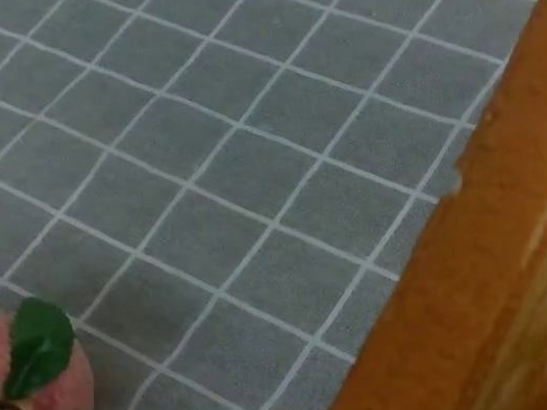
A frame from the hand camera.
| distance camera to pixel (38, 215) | 0.452 metres |
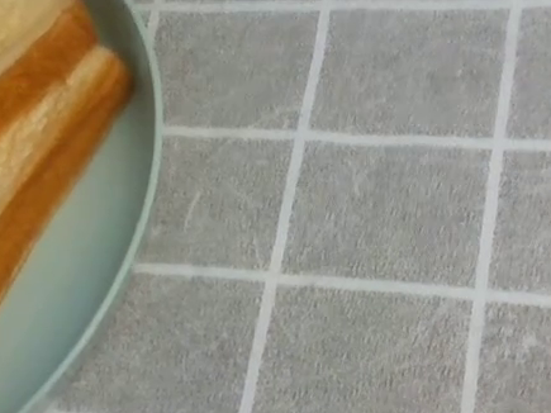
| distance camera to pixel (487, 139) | 0.282 metres |
